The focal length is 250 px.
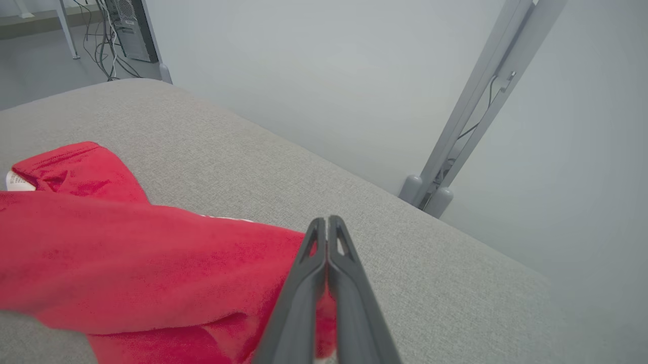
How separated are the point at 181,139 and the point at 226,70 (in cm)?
49.2

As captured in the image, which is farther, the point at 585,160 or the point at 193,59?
the point at 193,59

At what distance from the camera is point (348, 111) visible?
0.609 m

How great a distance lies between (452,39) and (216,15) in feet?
1.970

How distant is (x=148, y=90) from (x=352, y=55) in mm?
426

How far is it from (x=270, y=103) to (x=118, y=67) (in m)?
1.308

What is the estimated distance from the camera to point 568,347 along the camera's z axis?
9.23 inches

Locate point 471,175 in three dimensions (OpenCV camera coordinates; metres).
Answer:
(0.323, -0.057, 0.541)

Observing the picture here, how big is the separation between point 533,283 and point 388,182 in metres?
0.413

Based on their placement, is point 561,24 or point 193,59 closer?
point 561,24

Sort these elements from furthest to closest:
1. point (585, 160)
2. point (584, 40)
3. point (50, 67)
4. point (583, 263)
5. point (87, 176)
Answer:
point (50, 67)
point (583, 263)
point (585, 160)
point (584, 40)
point (87, 176)

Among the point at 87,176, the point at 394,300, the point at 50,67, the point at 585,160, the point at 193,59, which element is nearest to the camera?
the point at 394,300

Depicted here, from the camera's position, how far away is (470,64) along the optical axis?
0.429 m

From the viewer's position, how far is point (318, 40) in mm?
548

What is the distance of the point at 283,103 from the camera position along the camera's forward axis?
704 mm

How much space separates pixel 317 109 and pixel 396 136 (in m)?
0.218

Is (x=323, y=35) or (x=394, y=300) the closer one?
(x=394, y=300)

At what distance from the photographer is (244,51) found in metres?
0.670

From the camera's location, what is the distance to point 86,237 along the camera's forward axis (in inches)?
7.54

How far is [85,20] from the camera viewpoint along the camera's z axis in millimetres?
1823

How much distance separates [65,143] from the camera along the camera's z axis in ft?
1.099

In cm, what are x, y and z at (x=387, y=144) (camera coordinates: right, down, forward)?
(15.3, -13.9, 60.4)

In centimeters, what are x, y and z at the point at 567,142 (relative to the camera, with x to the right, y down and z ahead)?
(41.6, -10.1, 41.0)
